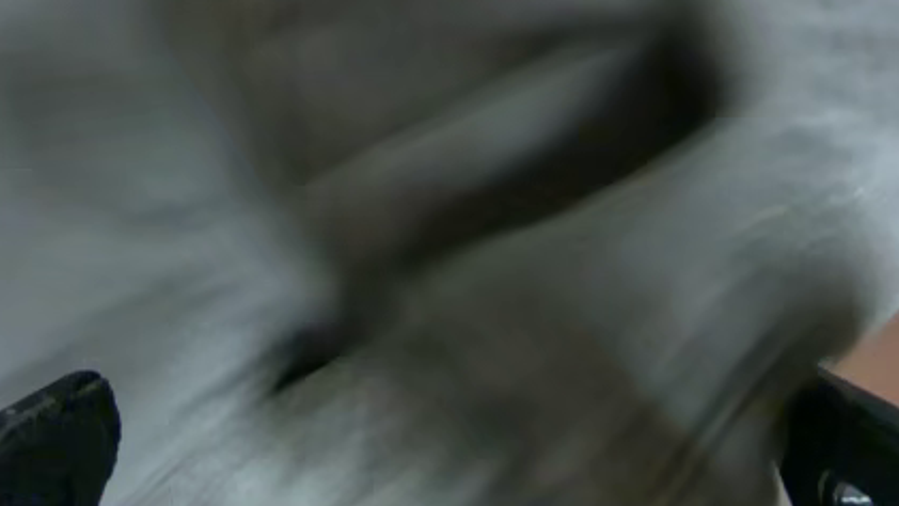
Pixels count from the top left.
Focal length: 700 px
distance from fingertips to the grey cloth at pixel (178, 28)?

18.9cm

